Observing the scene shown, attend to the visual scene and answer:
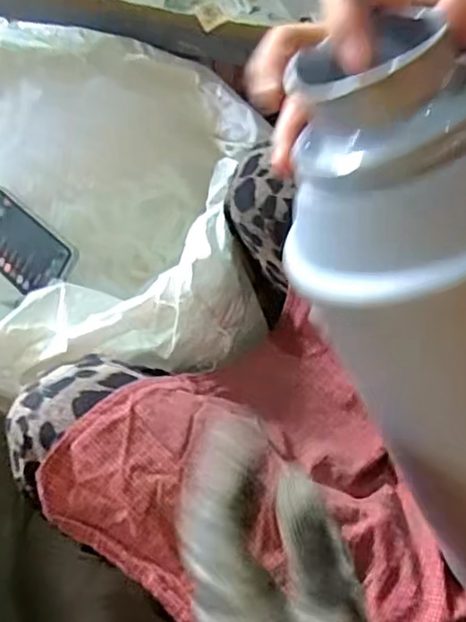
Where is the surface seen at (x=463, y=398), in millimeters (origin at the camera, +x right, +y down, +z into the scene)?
(113, 43, 288)

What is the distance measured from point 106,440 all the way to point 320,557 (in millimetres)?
204

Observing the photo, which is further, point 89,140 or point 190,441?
point 89,140

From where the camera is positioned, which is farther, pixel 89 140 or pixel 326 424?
pixel 89 140

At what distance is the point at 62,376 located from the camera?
1.519ft

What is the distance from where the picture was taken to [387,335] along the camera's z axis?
286mm

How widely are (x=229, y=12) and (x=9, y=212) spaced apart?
0.319 meters

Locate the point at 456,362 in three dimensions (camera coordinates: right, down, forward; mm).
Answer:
(108, 25, 283)

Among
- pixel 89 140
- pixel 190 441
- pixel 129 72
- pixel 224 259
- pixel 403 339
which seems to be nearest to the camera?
pixel 403 339

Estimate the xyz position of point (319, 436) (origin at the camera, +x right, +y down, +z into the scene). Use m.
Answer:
(0.078, 0.111, 0.542)

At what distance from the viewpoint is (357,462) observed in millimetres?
515

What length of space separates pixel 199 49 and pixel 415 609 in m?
0.536

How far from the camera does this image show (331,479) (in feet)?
1.676

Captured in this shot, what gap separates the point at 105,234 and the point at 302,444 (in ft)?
1.047

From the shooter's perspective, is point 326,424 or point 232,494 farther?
point 326,424

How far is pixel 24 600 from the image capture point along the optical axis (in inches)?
34.25

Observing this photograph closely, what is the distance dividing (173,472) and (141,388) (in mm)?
68

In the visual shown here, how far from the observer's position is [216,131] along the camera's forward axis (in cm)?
67.5

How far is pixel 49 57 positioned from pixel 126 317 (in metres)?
0.269

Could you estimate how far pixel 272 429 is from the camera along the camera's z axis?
544 millimetres

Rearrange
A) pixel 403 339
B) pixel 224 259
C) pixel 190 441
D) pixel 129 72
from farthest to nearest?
pixel 129 72, pixel 224 259, pixel 190 441, pixel 403 339

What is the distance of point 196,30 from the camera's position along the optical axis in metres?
0.599

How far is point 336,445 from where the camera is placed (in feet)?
1.751
